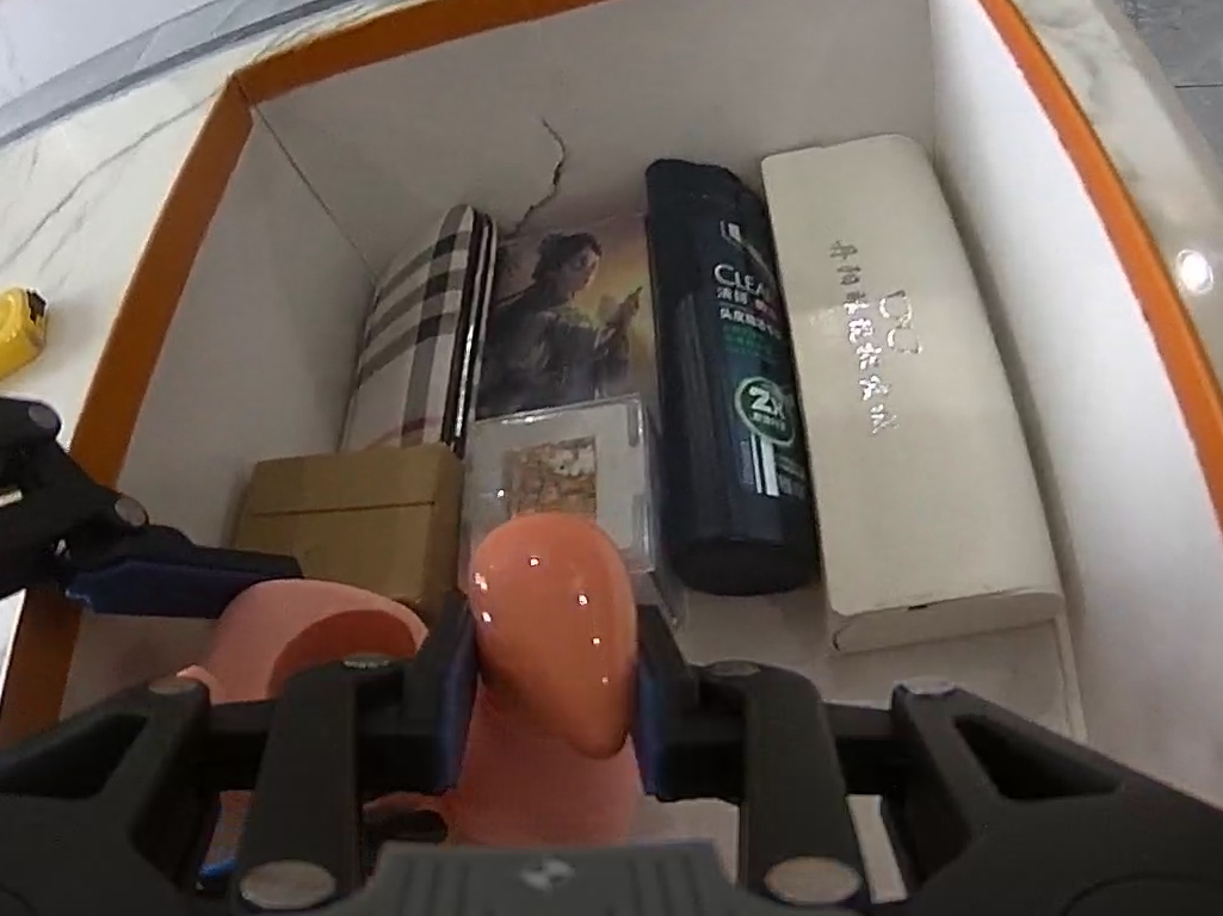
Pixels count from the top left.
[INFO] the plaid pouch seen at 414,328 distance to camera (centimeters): 27
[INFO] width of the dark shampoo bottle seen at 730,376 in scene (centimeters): 4
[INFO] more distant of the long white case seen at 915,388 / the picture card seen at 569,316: picture card
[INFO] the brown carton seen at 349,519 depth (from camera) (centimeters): 22
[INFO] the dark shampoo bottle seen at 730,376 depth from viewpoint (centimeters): 23
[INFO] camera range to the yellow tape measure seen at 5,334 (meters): 0.41
